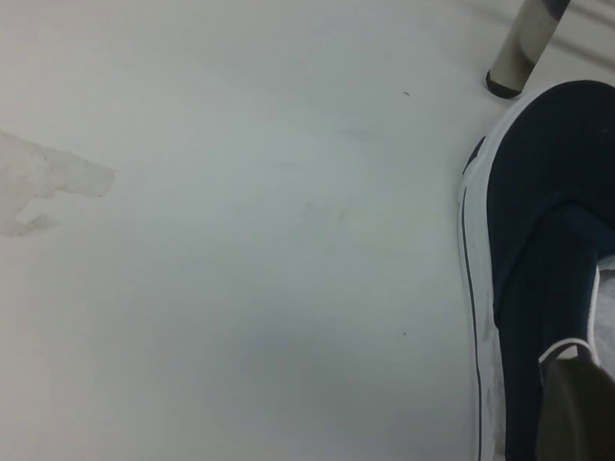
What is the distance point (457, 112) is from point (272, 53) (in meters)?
0.103

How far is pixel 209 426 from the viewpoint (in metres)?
0.211

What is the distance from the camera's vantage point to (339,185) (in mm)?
300

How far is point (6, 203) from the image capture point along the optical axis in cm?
25.0

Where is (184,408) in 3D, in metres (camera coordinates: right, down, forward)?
(-0.038, 0.056, 0.213)

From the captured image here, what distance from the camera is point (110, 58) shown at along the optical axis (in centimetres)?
31.9

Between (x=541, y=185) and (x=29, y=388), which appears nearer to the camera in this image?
(x=29, y=388)

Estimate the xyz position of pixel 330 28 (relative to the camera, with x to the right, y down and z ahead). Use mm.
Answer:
(13, -115, 386)

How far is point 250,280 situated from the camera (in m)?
0.252

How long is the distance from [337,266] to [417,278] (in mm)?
34

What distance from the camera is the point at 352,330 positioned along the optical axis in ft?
0.814

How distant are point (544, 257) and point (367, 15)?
0.759 feet

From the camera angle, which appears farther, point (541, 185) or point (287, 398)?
point (541, 185)

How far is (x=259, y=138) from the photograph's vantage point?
0.307 m

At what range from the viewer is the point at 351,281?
26.4 cm

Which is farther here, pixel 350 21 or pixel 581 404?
pixel 350 21

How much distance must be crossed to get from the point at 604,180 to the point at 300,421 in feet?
0.453

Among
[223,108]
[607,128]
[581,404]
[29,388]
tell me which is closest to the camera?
[581,404]

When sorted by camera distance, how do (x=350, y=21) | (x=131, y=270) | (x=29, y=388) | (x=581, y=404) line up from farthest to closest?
(x=350, y=21), (x=131, y=270), (x=29, y=388), (x=581, y=404)

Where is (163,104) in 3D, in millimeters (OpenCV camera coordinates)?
(-64, -56, 307)

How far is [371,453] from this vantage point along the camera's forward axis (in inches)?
8.55

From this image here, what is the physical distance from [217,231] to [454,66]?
0.199m

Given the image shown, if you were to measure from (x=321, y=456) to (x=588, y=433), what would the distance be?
138mm
